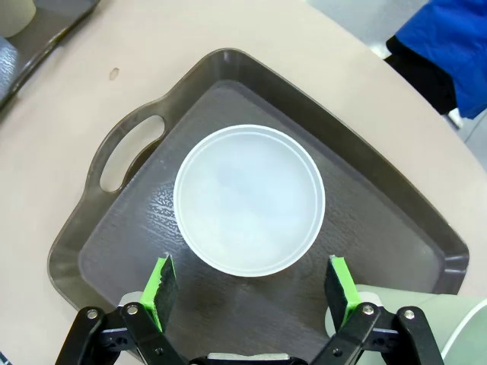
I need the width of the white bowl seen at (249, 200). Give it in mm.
about 114mm
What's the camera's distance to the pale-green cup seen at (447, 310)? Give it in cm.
about 11.4cm
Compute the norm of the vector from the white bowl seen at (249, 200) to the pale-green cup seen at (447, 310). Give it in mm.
about 181mm
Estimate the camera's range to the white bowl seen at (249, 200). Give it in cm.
about 24.7cm
